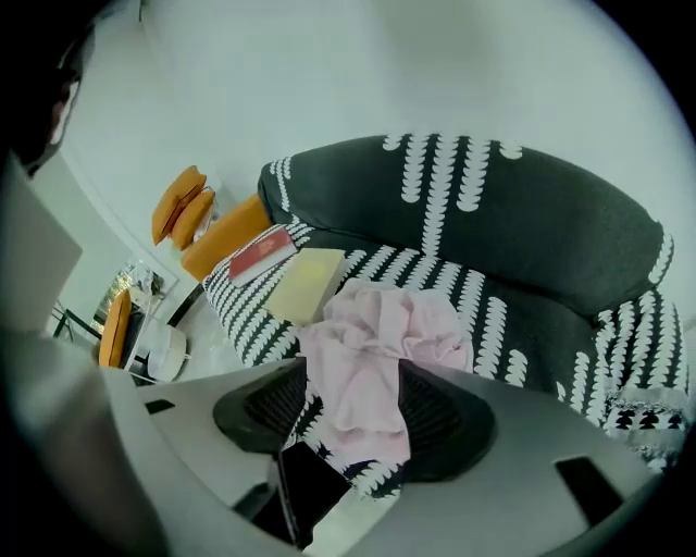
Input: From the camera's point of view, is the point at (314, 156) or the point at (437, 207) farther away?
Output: point at (314, 156)
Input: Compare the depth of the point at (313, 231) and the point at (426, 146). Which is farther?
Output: point at (313, 231)
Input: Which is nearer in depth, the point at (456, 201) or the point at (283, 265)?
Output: point at (456, 201)
